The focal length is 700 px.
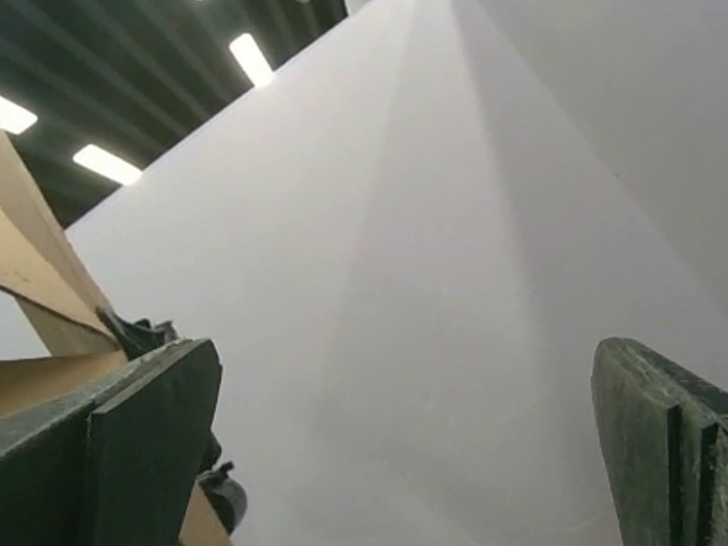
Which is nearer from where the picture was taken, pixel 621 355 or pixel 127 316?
pixel 621 355

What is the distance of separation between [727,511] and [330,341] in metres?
0.972

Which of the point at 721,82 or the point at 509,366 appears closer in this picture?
the point at 721,82

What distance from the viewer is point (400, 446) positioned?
3.371 ft

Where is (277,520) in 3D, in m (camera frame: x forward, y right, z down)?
(1.043, -0.124, 0.359)

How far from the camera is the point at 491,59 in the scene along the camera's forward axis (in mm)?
1030

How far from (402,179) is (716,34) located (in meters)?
0.513

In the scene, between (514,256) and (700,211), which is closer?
(700,211)

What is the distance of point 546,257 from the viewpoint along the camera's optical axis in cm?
101.1

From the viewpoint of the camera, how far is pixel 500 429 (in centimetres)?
101.1

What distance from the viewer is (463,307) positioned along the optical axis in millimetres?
1023

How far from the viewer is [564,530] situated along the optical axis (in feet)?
3.265

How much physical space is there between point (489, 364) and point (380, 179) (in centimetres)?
31.7

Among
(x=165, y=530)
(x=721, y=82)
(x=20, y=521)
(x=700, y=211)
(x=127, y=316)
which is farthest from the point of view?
(x=127, y=316)

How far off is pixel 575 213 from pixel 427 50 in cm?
32.8

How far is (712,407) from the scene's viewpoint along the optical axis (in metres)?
0.089

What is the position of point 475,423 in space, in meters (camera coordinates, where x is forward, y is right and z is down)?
(1.016, 0.163, 0.220)

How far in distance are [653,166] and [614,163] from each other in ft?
0.340

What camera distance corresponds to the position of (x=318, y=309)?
1049mm

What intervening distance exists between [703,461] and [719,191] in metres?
0.795

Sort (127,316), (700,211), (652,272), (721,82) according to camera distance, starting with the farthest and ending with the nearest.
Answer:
(127,316) → (652,272) → (700,211) → (721,82)

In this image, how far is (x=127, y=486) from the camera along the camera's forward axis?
0.356 feet

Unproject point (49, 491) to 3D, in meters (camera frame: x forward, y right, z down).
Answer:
(0.091, -0.038, 0.027)
